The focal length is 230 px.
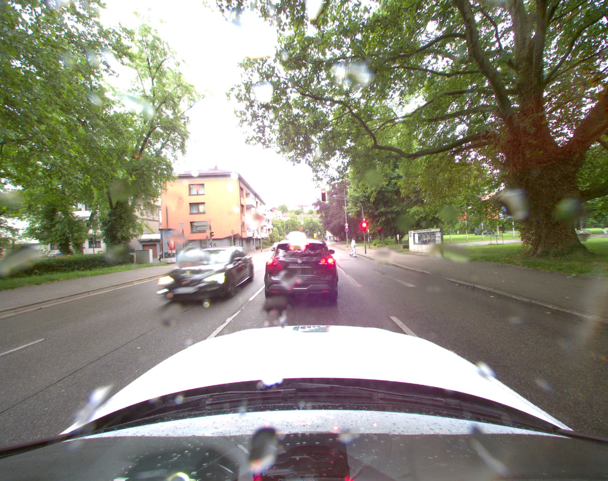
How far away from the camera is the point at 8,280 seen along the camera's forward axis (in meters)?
9.38

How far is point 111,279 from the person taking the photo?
10.7 m

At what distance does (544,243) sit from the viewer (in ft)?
31.3

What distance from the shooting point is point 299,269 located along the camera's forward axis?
5.25 meters

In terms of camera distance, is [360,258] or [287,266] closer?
[287,266]

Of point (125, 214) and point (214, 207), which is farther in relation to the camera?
point (214, 207)

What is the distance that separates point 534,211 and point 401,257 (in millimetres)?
7733

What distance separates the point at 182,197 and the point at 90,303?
3044 centimetres

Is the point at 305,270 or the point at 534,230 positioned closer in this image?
the point at 305,270

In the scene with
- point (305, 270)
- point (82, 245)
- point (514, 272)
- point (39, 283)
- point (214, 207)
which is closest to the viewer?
point (305, 270)

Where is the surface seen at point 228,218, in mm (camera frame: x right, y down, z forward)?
(-11939, -3052, 33900)

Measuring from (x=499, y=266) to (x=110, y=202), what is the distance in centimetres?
2326

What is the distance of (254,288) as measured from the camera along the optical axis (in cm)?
724

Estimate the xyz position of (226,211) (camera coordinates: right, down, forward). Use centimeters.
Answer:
(-1220, -402, 3388)

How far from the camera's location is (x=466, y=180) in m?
18.9

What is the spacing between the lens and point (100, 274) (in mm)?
12240

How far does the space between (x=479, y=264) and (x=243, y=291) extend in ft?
33.4

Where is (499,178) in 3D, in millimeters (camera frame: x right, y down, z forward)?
(7624, -2372, 9044)

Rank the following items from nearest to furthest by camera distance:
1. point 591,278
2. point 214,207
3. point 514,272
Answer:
1. point 591,278
2. point 514,272
3. point 214,207

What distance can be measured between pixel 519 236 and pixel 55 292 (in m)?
18.1

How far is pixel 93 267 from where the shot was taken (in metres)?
15.2

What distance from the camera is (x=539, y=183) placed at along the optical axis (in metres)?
9.43

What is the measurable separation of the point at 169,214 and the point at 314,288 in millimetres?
35474
